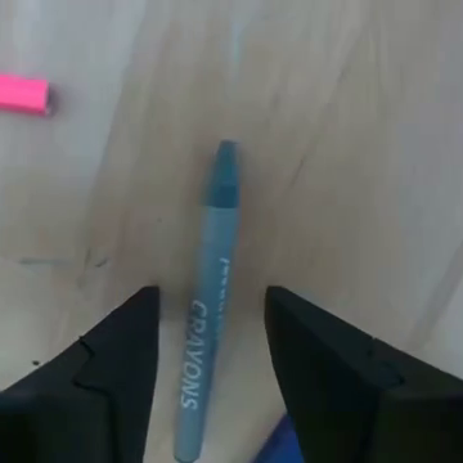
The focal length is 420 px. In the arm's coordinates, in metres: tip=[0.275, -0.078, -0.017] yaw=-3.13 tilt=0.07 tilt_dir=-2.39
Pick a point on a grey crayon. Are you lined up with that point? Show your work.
Grey crayon: at (205, 308)
Going straight down, the gripper lands at: (214, 308)
Gap right in the image ≈ -0.004 m
Gap up in the image ≈ 0.006 m
Image right, in the arm's axes = (cos(yaw), sin(yaw)) = (cos(-3.13), sin(-3.13)) = (-1.000, -0.012)
Image up, in the arm's axes = (-sin(yaw), cos(yaw)) = (0.012, -1.000)
Move = gap right * image right + gap up * image up = -0.004 * (-1.000, -0.012) + 0.006 * (0.012, -1.000) = (0.004, -0.006) m
Goal = tip + move = (0.275, -0.078) + (0.004, -0.006) = (0.279, -0.084) m
Length of the move = sqrt(0.004^2 + (-0.006)^2) = 0.007 m
Lined up (within 0.02 m)? 0.007 < 0.02, so yes
